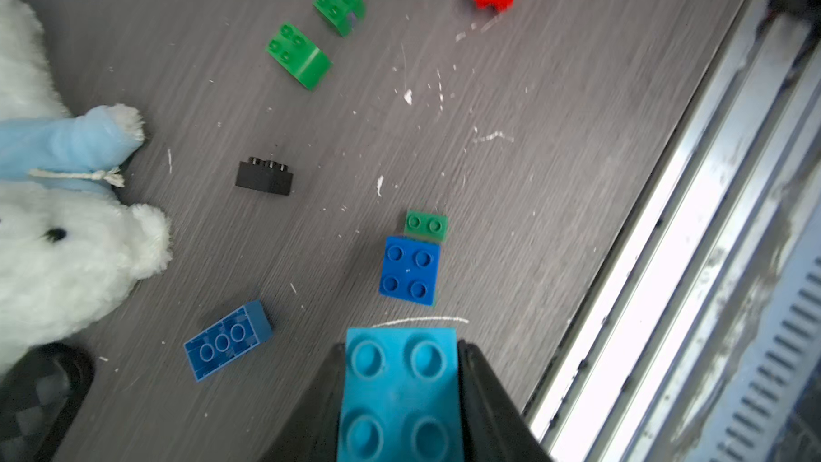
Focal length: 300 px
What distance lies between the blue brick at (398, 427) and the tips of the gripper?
Distance from the claw tips to the blue brick at (398, 427) is estimated at 0.9 inches.
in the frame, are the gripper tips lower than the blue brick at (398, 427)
No.
